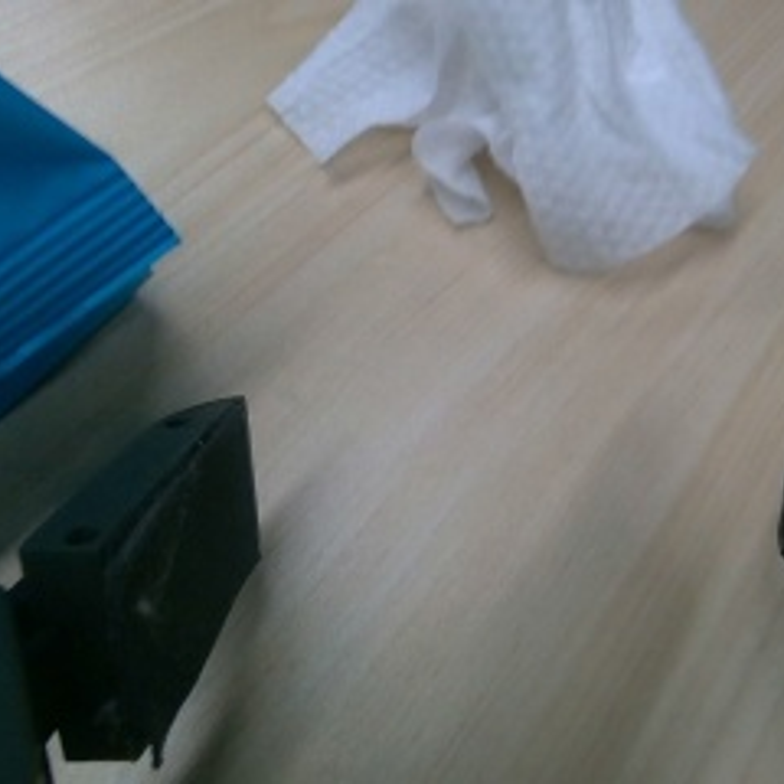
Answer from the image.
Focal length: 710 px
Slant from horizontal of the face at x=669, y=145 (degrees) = 7 deg
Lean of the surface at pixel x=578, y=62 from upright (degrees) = 59 deg
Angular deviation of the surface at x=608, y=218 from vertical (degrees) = 45 deg
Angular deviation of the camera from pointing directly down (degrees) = 30 deg
